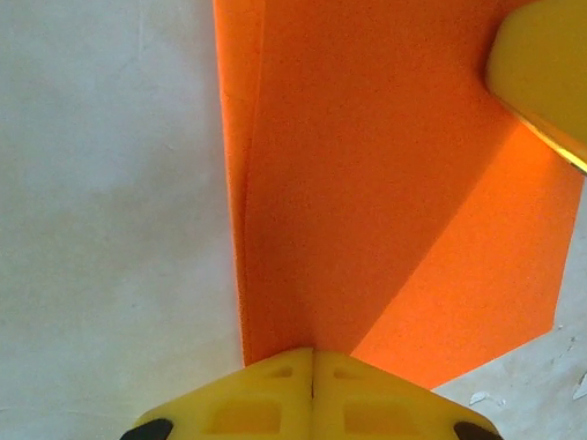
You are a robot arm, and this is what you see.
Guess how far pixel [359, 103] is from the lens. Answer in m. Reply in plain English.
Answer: Pixel [359, 103] is at a depth of 0.077 m.
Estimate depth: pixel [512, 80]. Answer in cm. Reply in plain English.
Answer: The estimated depth of pixel [512, 80] from the camera is 8.0 cm.
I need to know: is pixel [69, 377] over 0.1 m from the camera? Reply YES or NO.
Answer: NO
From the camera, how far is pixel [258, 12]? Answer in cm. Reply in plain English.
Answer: Pixel [258, 12] sits 6.5 cm from the camera.
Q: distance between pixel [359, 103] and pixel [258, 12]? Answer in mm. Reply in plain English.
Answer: The actual distance between pixel [359, 103] and pixel [258, 12] is close to 23 mm.
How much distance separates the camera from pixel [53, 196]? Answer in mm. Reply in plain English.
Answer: Pixel [53, 196] appears at a camera distance of 62 mm.
